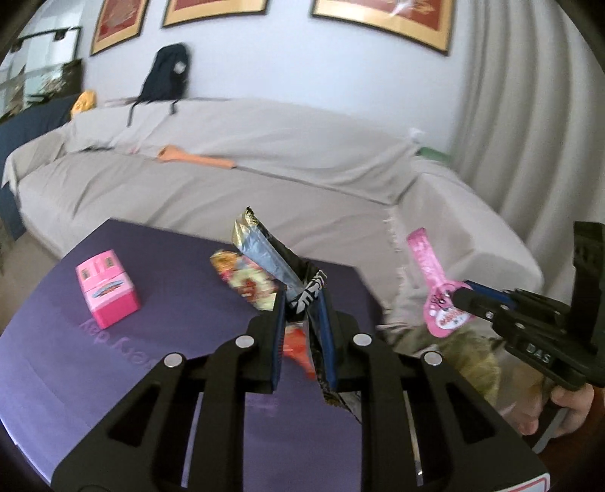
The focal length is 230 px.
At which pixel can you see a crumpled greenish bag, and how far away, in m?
(469, 360), 0.329 m

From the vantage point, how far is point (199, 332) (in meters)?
0.270

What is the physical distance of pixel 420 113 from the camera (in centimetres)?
90.8

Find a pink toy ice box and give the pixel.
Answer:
(108, 293)

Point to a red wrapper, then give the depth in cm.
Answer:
[299,346], 26.4 cm

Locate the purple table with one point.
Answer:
(114, 371)

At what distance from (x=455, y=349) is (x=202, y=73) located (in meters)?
1.542

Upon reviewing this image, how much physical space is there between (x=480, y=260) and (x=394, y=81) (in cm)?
96.9

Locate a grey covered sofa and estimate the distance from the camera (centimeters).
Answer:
(265, 170), 90.0 centimeters

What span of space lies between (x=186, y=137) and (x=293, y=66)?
2.020 feet

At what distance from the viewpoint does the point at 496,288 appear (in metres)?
0.343

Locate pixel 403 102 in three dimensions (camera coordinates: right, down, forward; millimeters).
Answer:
(500, -676, 900)

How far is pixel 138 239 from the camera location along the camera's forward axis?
0.394 m

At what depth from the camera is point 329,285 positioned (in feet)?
1.300

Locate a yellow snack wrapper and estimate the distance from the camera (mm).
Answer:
(246,280), 339 mm

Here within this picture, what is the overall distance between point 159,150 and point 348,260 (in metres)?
1.027

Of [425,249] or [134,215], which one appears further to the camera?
[134,215]

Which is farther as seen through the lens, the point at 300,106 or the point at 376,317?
the point at 300,106

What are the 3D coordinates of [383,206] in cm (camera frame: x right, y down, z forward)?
(32.7, -13.6, 86.1)

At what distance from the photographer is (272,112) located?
0.838 metres

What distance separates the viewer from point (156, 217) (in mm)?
527

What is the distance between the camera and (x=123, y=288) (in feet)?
0.784

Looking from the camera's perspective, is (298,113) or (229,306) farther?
(298,113)
